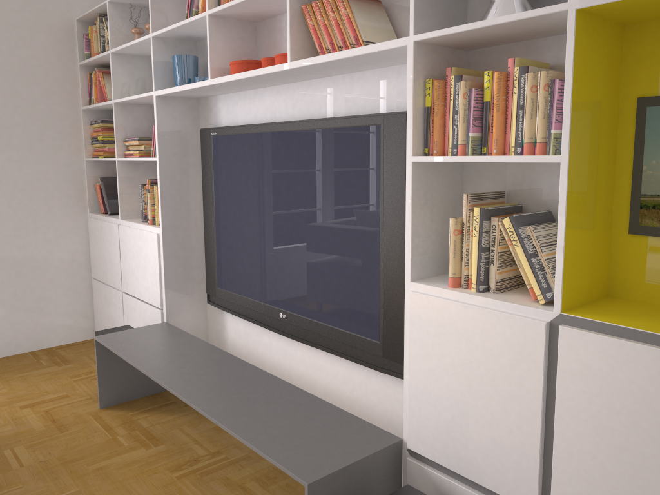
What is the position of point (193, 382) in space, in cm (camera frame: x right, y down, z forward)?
(-62, 67, 259)

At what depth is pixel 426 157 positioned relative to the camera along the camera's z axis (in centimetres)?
185

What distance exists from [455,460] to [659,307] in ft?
2.57

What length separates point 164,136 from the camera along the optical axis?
3419 millimetres

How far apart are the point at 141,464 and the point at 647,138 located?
2.51 m

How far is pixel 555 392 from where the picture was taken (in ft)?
5.21

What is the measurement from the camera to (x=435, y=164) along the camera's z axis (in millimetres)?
1982

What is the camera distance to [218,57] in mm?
2873

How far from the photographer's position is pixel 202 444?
2904mm

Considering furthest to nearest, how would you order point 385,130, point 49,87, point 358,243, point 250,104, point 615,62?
point 49,87, point 250,104, point 358,243, point 385,130, point 615,62

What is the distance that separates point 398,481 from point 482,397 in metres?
0.55

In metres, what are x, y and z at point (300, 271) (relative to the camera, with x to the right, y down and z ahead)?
(-0.15, 0.17, 2.78)

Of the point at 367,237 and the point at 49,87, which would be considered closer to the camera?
the point at 367,237

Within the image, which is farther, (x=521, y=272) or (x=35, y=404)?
(x=35, y=404)

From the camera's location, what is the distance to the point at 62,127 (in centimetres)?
430

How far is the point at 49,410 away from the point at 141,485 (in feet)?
3.60

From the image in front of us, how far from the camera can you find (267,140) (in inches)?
113

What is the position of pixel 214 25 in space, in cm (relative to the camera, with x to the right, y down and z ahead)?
(-58, -104, 284)

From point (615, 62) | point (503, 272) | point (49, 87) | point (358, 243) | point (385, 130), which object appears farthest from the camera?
point (49, 87)

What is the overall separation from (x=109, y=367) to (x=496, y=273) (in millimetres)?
2465

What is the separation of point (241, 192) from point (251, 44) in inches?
30.6

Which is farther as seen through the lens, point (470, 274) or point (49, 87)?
point (49, 87)

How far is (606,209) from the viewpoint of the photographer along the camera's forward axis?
1.67 meters
